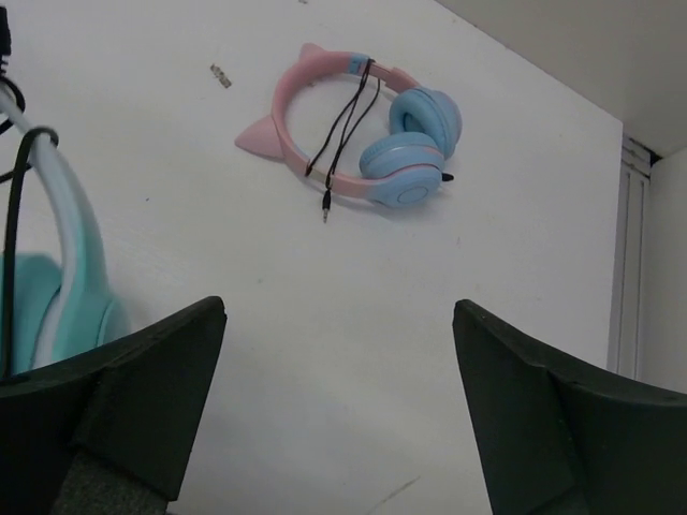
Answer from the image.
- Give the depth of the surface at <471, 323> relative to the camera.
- 5.0in
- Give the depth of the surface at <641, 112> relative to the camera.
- 26.0in
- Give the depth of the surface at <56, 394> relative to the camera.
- 2.6in
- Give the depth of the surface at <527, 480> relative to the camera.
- 3.4in
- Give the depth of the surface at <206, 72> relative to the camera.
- 17.5in
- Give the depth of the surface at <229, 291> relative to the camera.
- 15.0in
